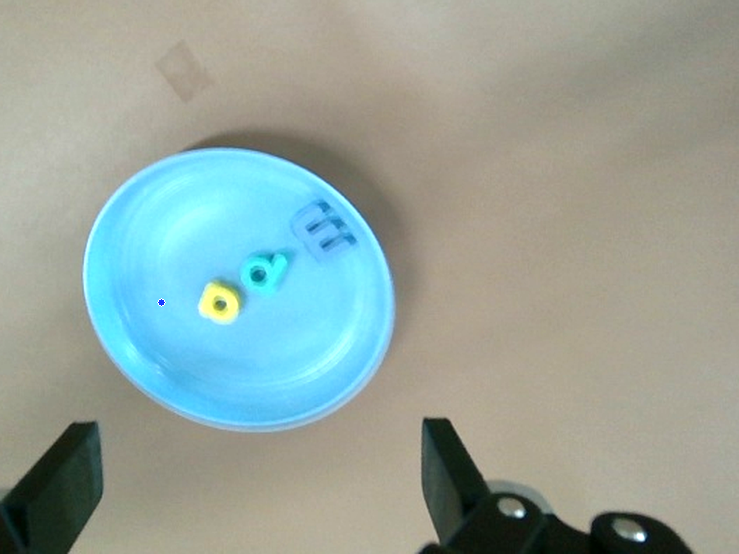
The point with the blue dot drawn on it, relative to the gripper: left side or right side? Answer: It's left for the point with the blue dot drawn on it.
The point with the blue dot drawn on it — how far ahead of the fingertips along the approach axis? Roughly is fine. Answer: 203 millimetres in the pointing direction.
